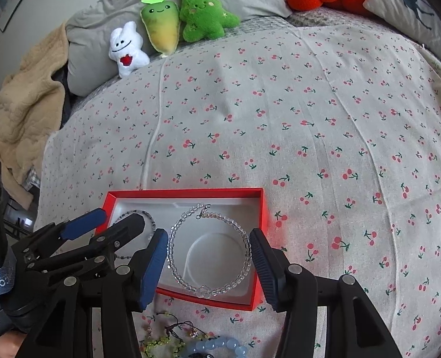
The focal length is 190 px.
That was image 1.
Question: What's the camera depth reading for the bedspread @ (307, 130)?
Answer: 210mm

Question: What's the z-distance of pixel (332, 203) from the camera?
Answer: 166mm

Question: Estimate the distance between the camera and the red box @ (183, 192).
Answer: 171mm

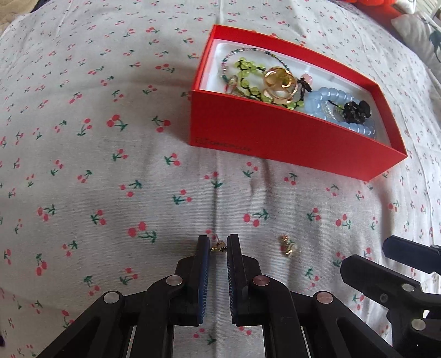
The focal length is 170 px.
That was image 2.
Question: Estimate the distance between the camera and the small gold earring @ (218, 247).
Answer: 126mm

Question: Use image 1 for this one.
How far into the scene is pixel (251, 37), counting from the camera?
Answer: 305mm

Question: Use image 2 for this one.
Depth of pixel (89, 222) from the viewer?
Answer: 116mm

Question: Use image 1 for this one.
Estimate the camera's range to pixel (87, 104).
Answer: 417mm

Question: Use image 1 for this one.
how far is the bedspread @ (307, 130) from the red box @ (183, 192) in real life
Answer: 163mm

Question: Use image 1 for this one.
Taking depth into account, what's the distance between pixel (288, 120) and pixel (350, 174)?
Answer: 106mm

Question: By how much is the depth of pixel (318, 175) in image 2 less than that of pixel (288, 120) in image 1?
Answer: 72mm

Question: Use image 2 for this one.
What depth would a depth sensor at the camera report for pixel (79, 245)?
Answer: 110mm

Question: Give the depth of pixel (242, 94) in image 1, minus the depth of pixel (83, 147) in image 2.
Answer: 139mm

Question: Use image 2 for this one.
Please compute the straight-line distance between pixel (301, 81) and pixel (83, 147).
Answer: 181mm

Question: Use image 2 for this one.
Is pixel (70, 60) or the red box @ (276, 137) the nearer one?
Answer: The red box @ (276, 137)

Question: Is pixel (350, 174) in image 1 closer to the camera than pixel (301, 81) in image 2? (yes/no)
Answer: No

